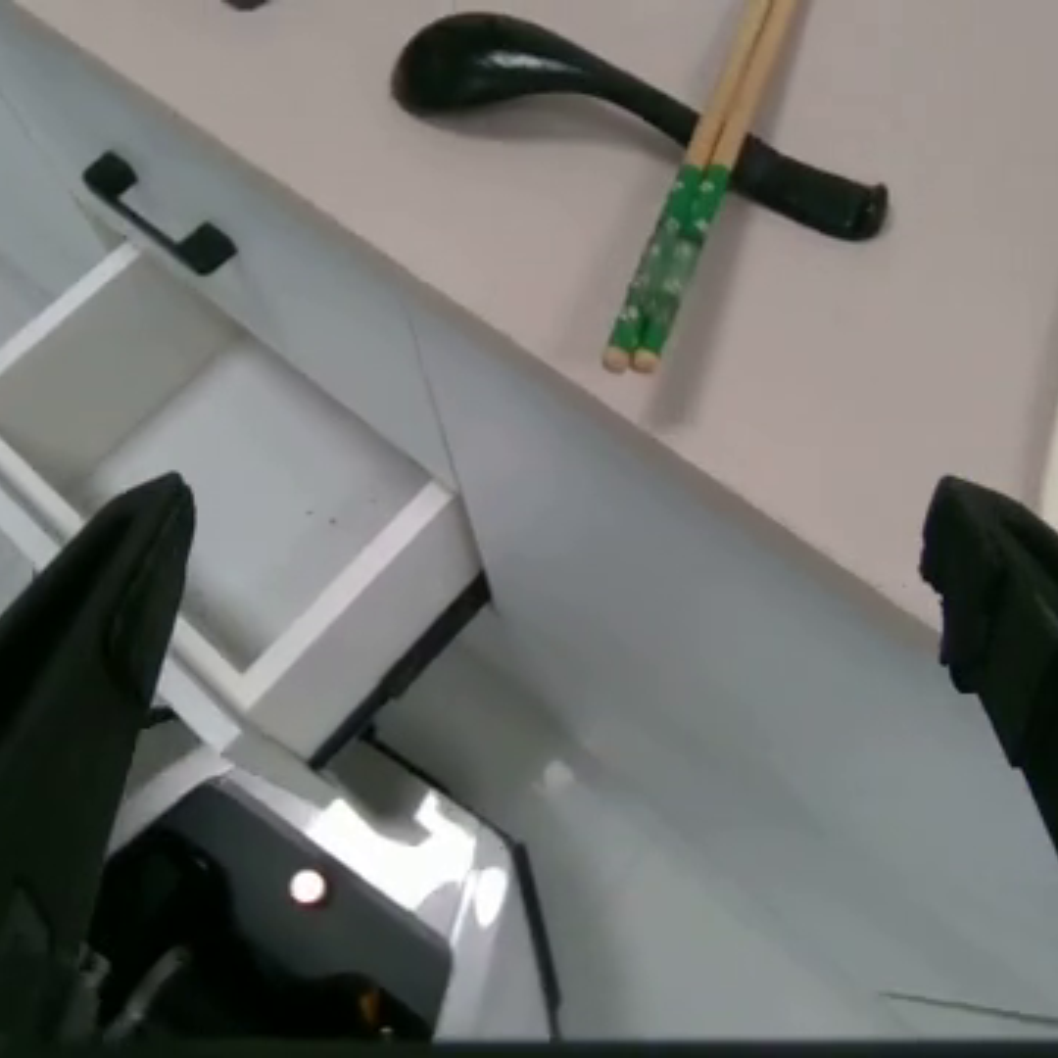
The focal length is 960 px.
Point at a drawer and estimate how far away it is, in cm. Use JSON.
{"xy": [133, 392], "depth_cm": 74.5}
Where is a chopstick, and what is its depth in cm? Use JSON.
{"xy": [700, 145], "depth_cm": 25.7}
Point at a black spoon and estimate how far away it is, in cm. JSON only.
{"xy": [480, 60], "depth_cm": 27.7}
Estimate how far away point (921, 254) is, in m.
0.252
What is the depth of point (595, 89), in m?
0.273
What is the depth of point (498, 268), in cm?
26.5
